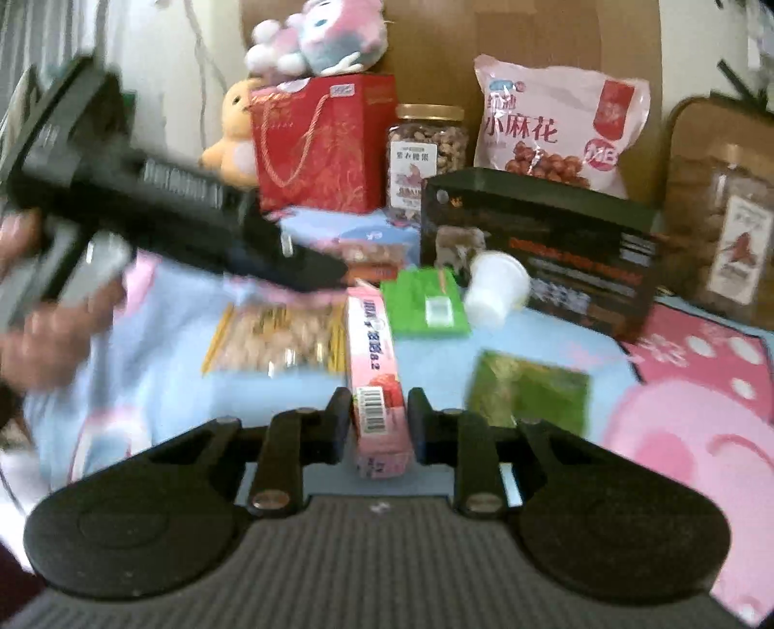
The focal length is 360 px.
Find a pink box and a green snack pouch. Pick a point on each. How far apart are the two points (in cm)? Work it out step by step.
Pink box: at (385, 451), depth ≈ 11.9 cm
Green snack pouch: at (512, 389), depth ≈ 17.7 cm
Offset in the image plane ≈ 6.8 cm
Depth offset = 17.7 - 11.9 = 5.8 cm
Distance = √(offset in the image plane² + depth offset²) = √(6.8² + 5.8²) = 8.9 cm
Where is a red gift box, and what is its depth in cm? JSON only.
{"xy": [318, 132], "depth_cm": 43.7}
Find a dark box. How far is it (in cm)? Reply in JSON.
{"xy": [584, 247], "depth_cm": 21.7}
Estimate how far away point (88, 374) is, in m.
0.203
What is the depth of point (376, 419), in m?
0.128
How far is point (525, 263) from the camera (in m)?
0.250
